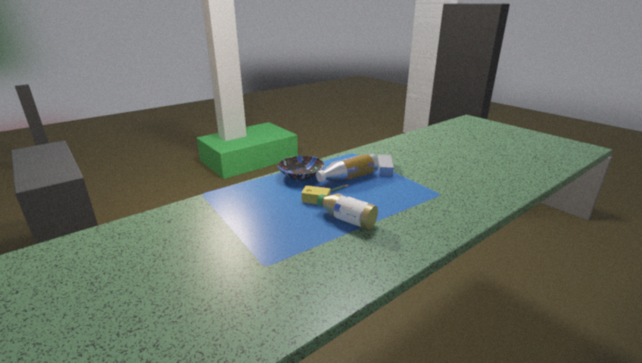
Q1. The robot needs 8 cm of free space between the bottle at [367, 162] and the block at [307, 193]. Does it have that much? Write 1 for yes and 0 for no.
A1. 0

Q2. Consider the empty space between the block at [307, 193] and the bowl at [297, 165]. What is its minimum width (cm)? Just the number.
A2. 6

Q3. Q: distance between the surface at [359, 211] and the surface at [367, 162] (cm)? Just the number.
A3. 28

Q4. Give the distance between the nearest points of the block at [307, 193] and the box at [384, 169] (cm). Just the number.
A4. 20

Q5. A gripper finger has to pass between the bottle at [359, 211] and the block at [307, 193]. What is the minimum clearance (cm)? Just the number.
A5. 1

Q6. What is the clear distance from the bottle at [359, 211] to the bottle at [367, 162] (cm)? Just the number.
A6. 10

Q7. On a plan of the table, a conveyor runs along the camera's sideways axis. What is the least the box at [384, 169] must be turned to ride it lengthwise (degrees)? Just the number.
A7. 85

